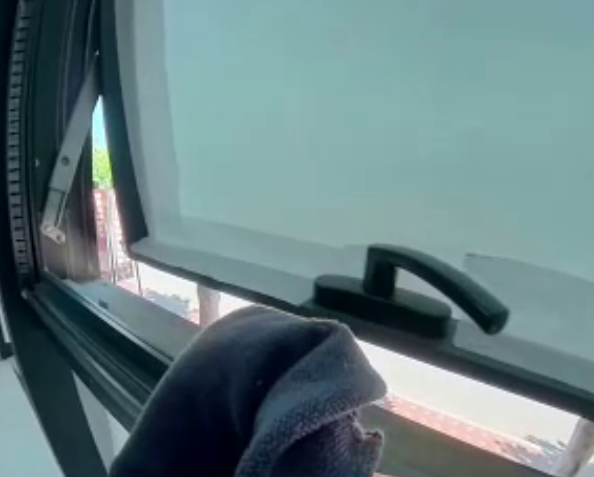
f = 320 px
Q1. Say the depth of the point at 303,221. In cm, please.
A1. About 31.5 centimetres.

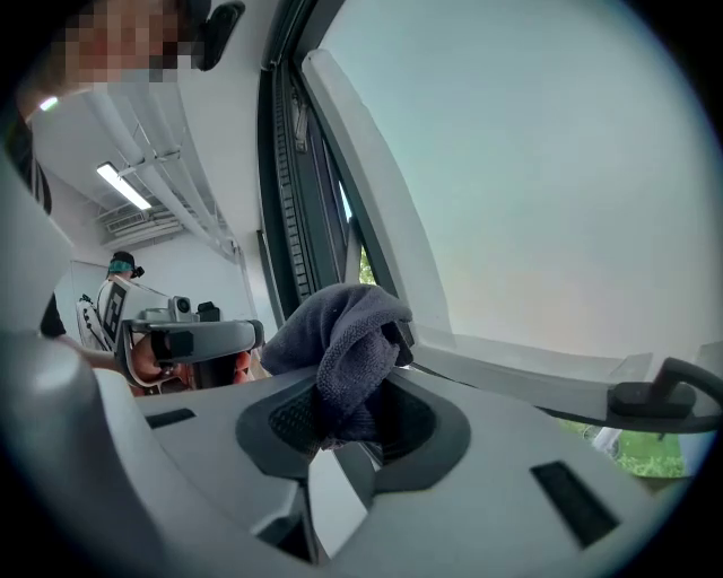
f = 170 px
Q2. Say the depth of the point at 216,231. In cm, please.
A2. About 221.9 centimetres.

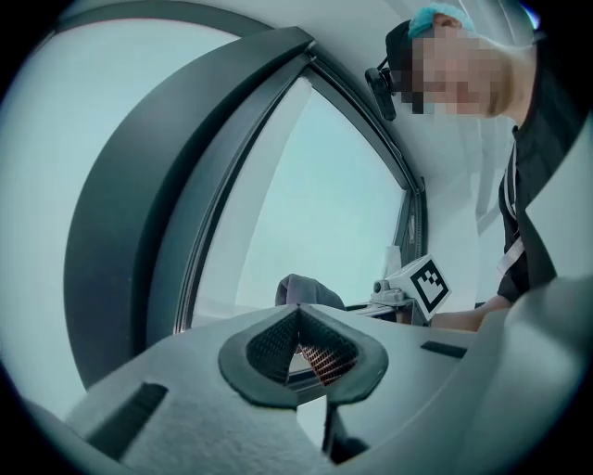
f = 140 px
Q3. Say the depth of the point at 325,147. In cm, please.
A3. About 38.4 centimetres.

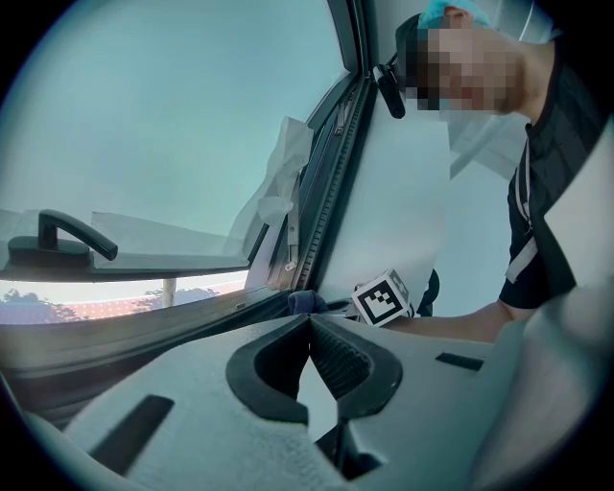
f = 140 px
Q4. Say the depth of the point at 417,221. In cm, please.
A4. About 30.7 centimetres.

